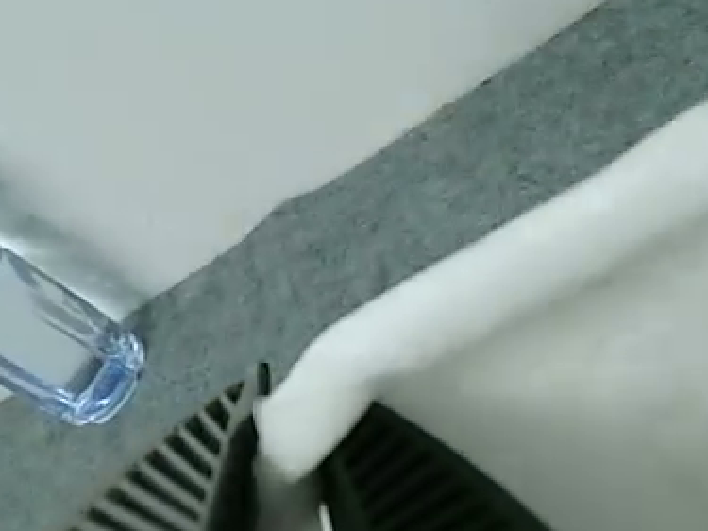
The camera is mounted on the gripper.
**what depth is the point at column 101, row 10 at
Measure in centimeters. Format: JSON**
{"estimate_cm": 39.6}

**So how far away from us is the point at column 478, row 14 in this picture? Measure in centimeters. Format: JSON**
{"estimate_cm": 44.0}

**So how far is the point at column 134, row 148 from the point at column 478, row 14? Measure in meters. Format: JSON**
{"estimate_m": 0.193}

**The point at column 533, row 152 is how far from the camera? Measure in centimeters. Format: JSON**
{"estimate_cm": 41.3}

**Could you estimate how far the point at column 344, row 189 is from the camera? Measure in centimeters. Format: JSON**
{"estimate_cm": 47.2}

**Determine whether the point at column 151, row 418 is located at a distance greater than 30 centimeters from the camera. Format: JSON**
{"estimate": true}

